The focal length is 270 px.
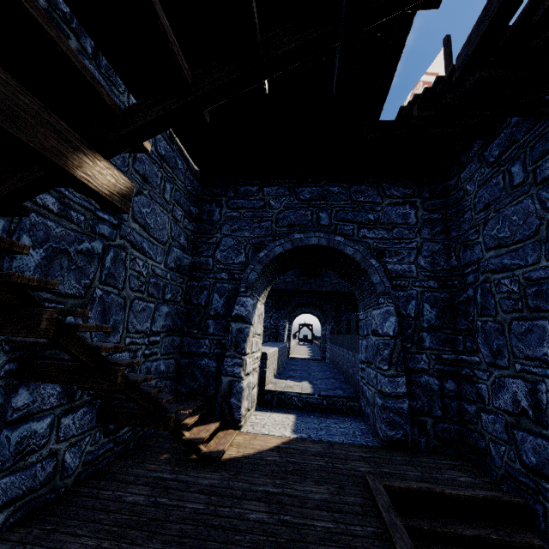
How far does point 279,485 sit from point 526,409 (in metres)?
3.66

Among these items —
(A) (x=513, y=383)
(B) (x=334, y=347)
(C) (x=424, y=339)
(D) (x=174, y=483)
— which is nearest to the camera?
(D) (x=174, y=483)

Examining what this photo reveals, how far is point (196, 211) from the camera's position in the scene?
22.1ft

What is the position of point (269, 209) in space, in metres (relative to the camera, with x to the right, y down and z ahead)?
(-0.12, -1.60, 6.77)

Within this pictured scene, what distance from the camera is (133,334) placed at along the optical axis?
4590 millimetres

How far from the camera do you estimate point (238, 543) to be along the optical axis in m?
2.73

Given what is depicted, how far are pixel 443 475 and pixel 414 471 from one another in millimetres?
419

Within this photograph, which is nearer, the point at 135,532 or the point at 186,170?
the point at 135,532

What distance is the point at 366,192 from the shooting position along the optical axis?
6.59m

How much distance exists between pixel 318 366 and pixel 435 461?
31.9ft

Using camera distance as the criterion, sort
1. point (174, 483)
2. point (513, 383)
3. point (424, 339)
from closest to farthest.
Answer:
point (174, 483)
point (513, 383)
point (424, 339)

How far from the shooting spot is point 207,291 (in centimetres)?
650

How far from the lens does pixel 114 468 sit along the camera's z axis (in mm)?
3961

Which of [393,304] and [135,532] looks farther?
[393,304]

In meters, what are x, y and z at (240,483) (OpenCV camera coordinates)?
(-0.47, 2.88, 3.79)

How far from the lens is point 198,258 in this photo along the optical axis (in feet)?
21.7

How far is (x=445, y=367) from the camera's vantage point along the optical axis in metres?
5.57

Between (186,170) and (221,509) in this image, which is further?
(186,170)

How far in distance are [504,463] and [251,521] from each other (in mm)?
4032

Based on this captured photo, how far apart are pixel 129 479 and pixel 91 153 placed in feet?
14.0

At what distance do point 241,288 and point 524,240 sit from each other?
200 inches

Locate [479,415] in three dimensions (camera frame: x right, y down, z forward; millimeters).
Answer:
(3675, 2524, 4910)

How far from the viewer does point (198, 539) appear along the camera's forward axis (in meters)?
2.73
